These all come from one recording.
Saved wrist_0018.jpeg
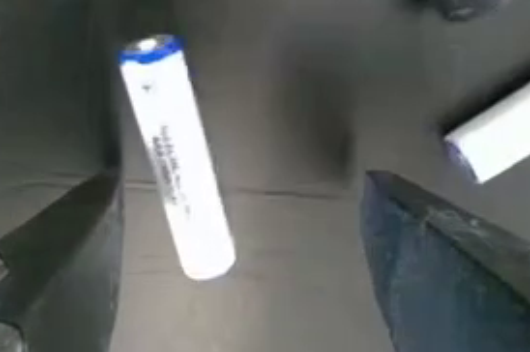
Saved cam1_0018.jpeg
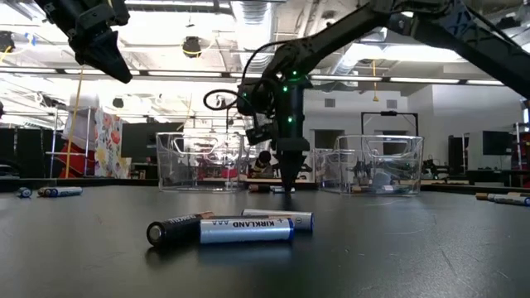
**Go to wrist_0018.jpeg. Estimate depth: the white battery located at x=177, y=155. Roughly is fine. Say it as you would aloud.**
Four inches

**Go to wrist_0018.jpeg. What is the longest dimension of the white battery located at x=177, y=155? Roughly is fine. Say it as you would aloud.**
Two inches

